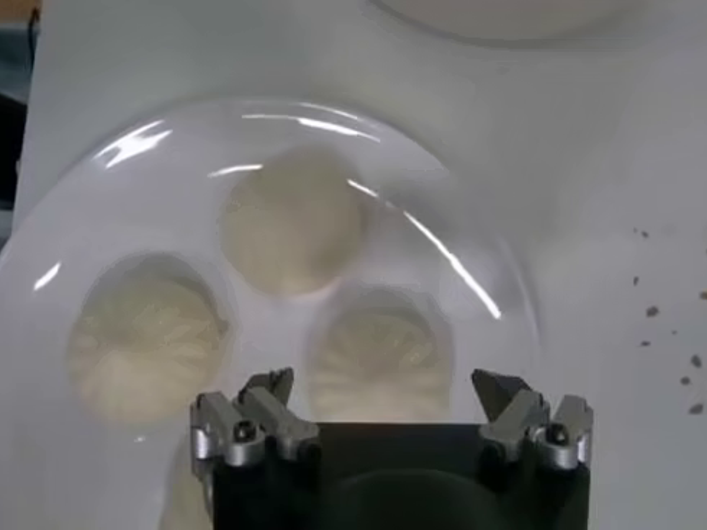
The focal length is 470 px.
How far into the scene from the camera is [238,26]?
1.039ft

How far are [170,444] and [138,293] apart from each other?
0.301 feet

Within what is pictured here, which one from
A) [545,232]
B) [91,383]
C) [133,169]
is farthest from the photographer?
[545,232]

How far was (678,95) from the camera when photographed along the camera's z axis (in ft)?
1.039

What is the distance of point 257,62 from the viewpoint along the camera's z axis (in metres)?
0.313

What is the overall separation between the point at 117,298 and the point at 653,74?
1.215 feet

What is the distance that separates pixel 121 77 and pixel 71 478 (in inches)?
9.76

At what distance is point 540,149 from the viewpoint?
31.0 centimetres

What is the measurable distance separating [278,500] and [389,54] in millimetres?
282

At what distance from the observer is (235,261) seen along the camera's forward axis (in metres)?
0.289

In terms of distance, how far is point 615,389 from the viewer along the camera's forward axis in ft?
0.954

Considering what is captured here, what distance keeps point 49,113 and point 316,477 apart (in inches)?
11.63

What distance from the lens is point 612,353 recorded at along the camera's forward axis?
0.294m

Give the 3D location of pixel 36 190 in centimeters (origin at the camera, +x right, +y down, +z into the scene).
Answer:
(-19.9, -4.6, 29.7)

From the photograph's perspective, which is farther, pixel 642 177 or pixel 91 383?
pixel 642 177

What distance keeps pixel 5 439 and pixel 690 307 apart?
0.417 meters

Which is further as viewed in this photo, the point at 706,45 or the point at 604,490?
the point at 706,45

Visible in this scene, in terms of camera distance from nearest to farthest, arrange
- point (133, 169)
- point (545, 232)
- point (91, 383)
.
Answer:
point (91, 383) < point (133, 169) < point (545, 232)

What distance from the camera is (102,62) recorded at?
31.1cm

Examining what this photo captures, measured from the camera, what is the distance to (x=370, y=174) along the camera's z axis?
287mm

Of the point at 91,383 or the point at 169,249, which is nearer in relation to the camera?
the point at 91,383

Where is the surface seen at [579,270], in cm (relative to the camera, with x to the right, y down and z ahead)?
(14.6, 0.3, 30.0)

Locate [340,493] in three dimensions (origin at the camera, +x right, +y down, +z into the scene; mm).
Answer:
(-4, 64, 132)
